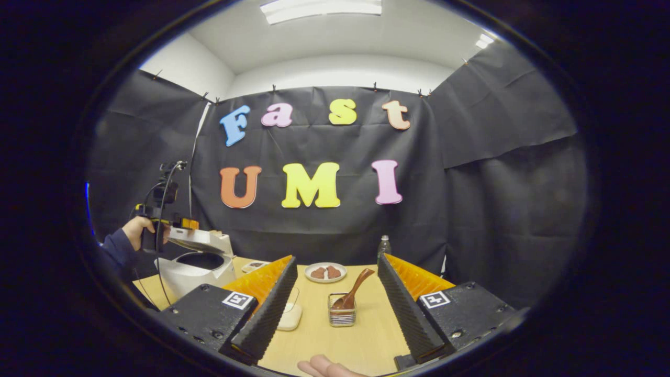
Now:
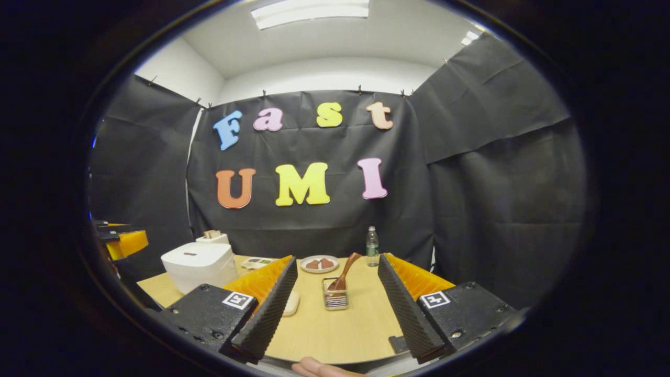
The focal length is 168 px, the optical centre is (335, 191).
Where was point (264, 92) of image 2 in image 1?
[273, 87]
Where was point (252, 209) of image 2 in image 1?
[256, 210]
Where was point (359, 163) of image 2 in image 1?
[373, 165]
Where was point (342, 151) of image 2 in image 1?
[355, 151]
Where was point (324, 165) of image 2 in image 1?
[336, 166]
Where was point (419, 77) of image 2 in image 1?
[436, 77]
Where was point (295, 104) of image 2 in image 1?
[306, 100]
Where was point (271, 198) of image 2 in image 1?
[277, 198]
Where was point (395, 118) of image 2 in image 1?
[413, 118]
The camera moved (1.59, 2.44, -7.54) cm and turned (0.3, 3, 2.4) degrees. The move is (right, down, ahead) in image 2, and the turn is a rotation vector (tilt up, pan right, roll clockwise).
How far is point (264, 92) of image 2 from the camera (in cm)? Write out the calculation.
Same point in image 1: (273, 87)
Lens distortion: too large to triangulate
Estimated depth ≈ 105.5 cm
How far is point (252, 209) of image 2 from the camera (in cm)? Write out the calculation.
Same point in image 1: (256, 210)
Lens distortion: too large to triangulate
Estimated depth ≈ 99.7 cm
